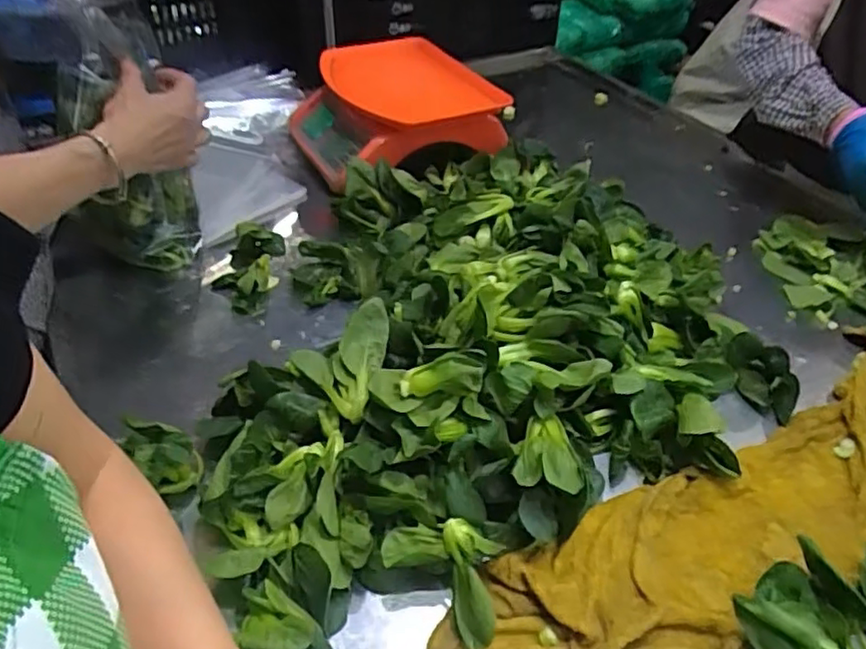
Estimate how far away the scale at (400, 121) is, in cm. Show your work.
Opposite edges: (297, 146), (505, 91)
Real size ≈ 34.6 cm
Size in the image = sqrt((505 - 297)^2 + (146 - 91)^2) = 215 px
Focal length ≈ 640 px
Distance = focal length * real size / size in the image = 640 * 34.6 / 215 = 103.0 cm
